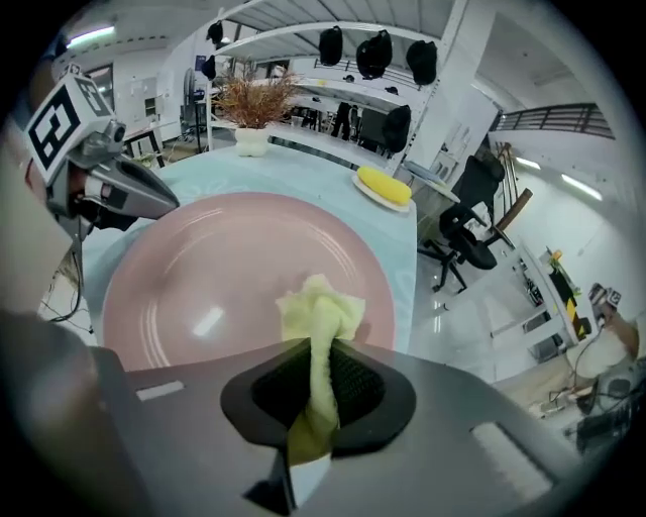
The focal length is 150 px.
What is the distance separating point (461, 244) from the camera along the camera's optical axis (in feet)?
3.059

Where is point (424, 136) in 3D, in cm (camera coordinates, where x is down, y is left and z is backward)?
(-93.2, -76.1, -81.3)

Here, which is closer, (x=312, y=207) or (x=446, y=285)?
(x=312, y=207)

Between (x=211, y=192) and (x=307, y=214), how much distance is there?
0.195 m

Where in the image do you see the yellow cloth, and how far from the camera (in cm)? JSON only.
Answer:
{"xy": [321, 309], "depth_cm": 10.5}

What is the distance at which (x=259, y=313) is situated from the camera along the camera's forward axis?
0.400ft

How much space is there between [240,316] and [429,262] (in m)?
1.725

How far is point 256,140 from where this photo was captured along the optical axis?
33.9cm

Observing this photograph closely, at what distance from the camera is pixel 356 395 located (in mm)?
68

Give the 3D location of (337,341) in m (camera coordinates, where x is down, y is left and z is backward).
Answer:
(0.055, -0.011, -0.098)

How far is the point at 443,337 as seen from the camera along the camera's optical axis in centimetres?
87.5

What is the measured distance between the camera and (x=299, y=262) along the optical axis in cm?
16.4

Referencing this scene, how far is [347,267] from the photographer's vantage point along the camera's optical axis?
163mm

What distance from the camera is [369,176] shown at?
0.348 metres

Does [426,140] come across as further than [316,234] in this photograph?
Yes

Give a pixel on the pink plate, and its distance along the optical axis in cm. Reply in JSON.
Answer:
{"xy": [203, 272], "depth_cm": 12.7}

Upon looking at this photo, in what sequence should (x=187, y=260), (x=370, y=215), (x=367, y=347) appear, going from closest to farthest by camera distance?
(x=367, y=347) → (x=187, y=260) → (x=370, y=215)

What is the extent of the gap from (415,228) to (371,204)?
0.352 ft

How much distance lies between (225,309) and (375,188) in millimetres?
381
